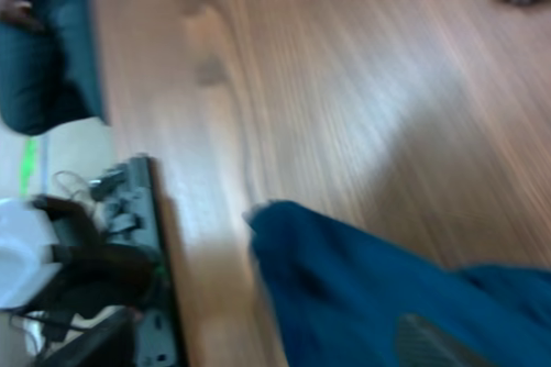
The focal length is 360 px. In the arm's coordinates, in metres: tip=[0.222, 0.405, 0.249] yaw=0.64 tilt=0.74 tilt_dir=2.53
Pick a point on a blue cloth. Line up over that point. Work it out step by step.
Blue cloth: at (531, 318)
Going straight down, the gripper lands at: (348, 304)
Error right in the picture ≈ 0.141 m
Error up in the picture ≈ -0.009 m
Picture right, in the arm's axes = (cos(yaw), sin(yaw)) = (cos(0.64), sin(0.64)) = (0.802, 0.597)
Picture up, in the arm's axes = (-sin(yaw), cos(yaw)) = (-0.597, 0.802)
Move = error right × picture right + error up × picture up = 0.141 × (0.802, 0.597) + (-0.009) × (-0.597, 0.802) = (0.118, 0.077) m
Target = tip + move = (0.222, 0.405) + (0.118, 0.077) = (0.340, 0.482) m
Length of the move = √(0.118² + 0.077²) = 0.141 m
Lined up before the move (within 0.02 m)? 0.141 ≥ 0.02, so no
